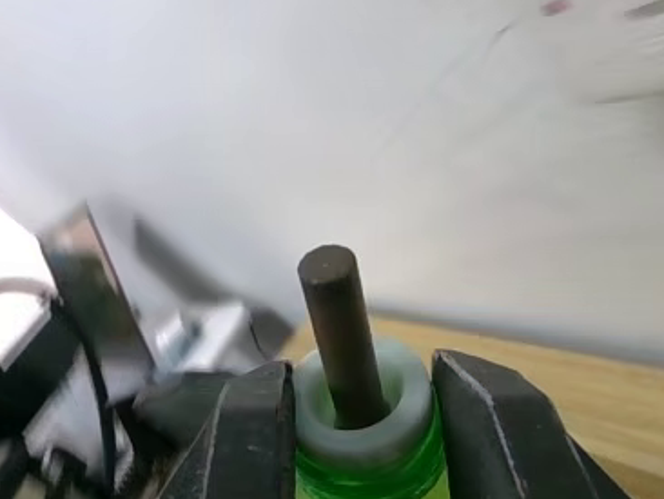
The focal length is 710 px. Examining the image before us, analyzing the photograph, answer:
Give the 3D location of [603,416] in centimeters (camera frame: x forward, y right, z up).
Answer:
(35.3, 13.5, -8.4)

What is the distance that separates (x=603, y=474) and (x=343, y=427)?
0.034 metres

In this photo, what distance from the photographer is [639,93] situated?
0.705 ft

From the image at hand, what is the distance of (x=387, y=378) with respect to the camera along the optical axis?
96mm

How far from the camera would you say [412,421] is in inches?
3.52

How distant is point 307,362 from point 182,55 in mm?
404

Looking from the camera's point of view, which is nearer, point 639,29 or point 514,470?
point 514,470

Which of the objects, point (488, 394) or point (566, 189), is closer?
point (488, 394)

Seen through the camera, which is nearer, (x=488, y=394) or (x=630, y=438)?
(x=488, y=394)

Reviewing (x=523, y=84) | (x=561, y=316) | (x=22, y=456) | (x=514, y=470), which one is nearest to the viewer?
(x=514, y=470)

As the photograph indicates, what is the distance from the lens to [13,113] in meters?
0.837

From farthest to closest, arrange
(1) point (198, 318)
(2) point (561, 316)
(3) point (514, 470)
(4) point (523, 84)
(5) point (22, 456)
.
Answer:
(1) point (198, 318) → (2) point (561, 316) → (4) point (523, 84) → (5) point (22, 456) → (3) point (514, 470)

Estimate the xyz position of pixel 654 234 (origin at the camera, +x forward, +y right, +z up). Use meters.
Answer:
(0.302, 0.135, 0.006)

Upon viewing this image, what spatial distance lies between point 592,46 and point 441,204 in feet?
0.629

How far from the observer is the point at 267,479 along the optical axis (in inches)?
2.67

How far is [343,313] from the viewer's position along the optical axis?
83mm

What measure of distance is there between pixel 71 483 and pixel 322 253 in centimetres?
14.7

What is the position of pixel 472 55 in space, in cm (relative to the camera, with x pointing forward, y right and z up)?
(28.4, 5.4, 7.5)

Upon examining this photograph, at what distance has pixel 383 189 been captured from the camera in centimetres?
43.4

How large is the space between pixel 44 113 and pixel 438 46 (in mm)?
601

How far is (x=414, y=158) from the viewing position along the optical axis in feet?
1.254

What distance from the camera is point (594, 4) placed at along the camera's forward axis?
0.202 meters

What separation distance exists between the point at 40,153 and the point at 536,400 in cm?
90.2
